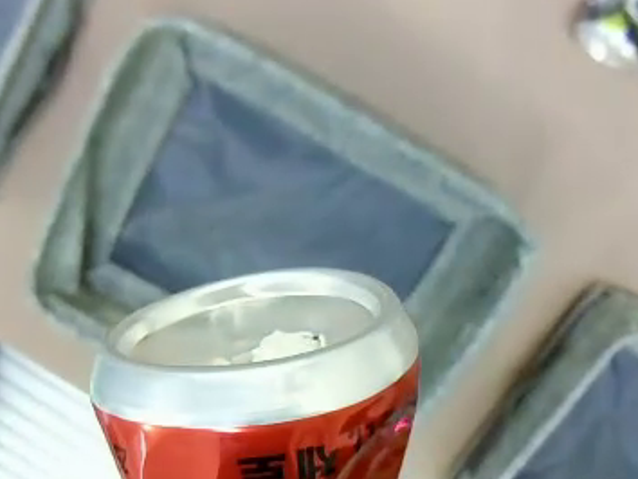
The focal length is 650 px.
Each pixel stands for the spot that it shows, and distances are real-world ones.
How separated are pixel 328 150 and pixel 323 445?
15.33 inches

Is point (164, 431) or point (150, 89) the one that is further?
point (150, 89)

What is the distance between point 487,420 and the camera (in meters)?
0.519

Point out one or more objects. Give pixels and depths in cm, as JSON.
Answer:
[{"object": "red can", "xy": [258, 460], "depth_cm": 8.3}]

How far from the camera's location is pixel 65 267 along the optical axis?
449mm

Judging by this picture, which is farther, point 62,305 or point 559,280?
point 559,280

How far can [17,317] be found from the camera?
51.1 centimetres

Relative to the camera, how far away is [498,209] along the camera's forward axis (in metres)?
0.390

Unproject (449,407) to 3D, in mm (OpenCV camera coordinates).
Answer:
(107, 135, 518)

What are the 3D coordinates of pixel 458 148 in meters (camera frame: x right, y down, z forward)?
(0.100, -0.066, 0.466)

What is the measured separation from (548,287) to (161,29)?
13.18 inches

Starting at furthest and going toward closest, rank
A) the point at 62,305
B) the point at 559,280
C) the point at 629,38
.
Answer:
the point at 559,280, the point at 62,305, the point at 629,38

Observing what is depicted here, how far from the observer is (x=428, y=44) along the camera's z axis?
17.64 inches

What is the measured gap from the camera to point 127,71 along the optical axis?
1.300 ft

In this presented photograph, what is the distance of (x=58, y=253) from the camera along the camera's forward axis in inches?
17.06

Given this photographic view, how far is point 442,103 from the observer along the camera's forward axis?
0.459 meters

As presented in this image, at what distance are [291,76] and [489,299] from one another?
194 millimetres

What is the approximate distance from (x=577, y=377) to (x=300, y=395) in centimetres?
39.3
